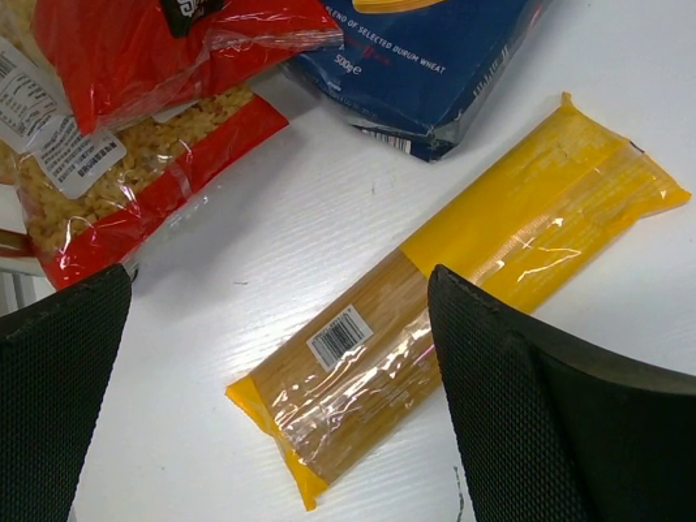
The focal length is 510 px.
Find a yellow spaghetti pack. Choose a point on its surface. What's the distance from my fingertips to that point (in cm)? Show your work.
Where the fingertips would meet: at (274, 271), depth ~ 14.9 cm
Yellow spaghetti pack: at (575, 184), depth ~ 29.4 cm
Ahead = object depth - fingertip depth = 29.4 - 14.9 = 14.5 cm
Right of the fingertips ~ 16.8 cm
Down from the fingertips ~ -3.4 cm
Straight-line distance = sqrt(ahead**2 + right**2 + down**2) = sqrt(14.5**2 + 16.8**2 + (-3.4)**2) = 22.5 cm
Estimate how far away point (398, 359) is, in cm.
30.4
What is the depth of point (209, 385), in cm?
36.2
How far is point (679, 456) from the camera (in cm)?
5.4
